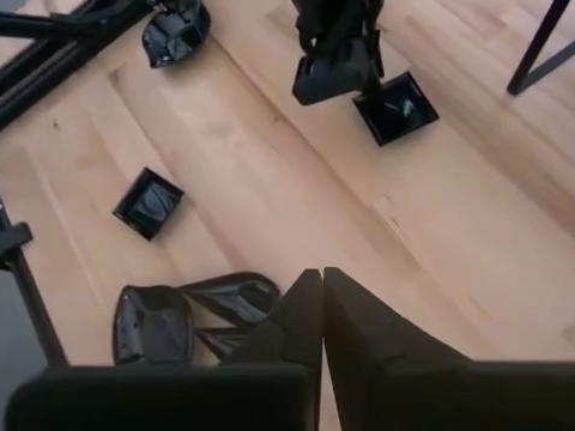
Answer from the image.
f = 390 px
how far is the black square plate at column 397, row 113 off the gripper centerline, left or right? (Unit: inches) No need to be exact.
4 in to the right
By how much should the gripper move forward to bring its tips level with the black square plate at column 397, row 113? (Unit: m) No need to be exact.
roughly 0.30 m
